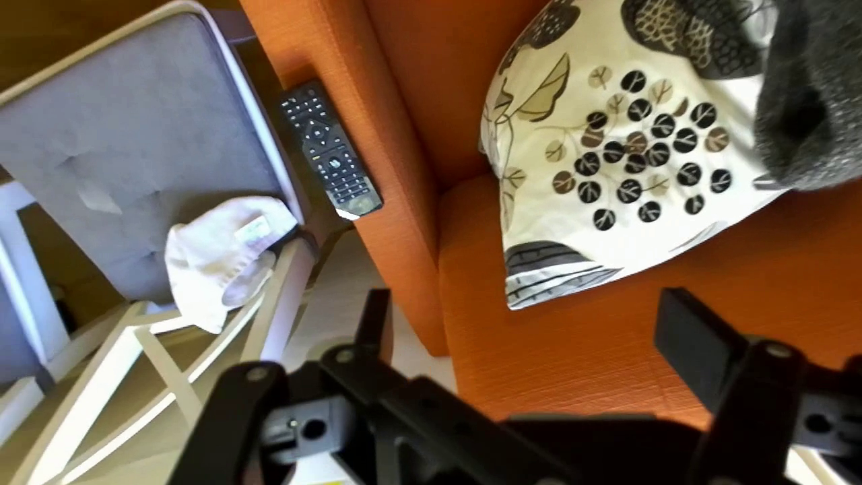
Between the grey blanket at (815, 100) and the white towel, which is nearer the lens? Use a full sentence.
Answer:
In this photo, of the white towel and the grey blanket, the one closer to the camera is the grey blanket.
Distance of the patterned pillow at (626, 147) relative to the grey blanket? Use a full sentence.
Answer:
The grey blanket and the patterned pillow are 14.5 cm apart.
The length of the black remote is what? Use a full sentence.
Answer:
Physically, the black remote is about 15.9 cm in length.
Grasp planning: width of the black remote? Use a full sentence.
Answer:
For the black remote, the width is 5.2 cm.
